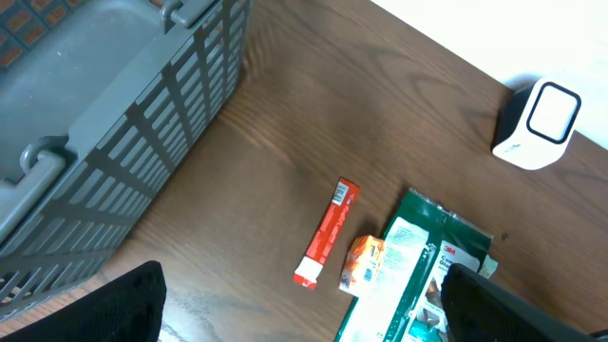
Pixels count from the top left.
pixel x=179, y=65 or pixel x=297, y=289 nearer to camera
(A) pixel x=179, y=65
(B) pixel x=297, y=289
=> (A) pixel x=179, y=65
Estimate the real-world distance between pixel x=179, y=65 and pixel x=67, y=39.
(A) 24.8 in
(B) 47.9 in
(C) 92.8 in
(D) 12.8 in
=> (D) 12.8 in
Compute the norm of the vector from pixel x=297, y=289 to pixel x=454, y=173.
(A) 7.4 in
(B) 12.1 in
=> (B) 12.1 in
